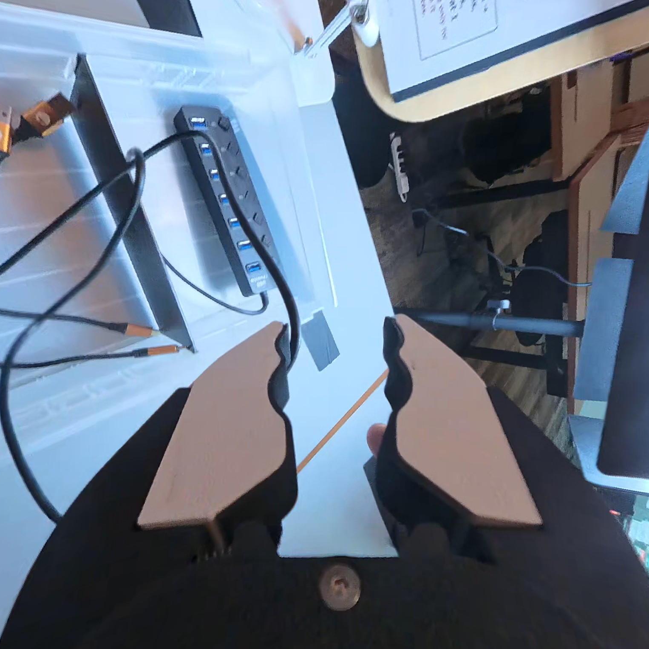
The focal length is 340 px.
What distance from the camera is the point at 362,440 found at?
0.56 m

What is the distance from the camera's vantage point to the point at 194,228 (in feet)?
1.16

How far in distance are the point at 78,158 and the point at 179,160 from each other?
0.08 metres

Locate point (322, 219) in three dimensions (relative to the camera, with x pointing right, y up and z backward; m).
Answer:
(0.001, 0.135, -0.465)

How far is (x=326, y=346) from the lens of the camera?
48.9 cm

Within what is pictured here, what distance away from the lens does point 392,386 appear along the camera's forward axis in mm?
99

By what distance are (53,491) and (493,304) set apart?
1.906 ft

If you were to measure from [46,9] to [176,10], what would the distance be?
4.07 inches

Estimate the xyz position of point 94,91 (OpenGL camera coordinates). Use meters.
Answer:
(-0.140, 0.142, -0.230)

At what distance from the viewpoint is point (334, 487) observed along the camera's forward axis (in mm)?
523

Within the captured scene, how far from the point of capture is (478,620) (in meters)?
0.04

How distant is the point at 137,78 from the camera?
0.26 m

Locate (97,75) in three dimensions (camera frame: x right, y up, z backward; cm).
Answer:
(-14.7, 16.1, -24.4)

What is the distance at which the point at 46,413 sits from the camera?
230 millimetres

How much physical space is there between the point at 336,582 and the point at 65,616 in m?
0.04

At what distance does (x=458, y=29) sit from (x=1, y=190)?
1.131ft

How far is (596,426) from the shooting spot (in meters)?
0.33
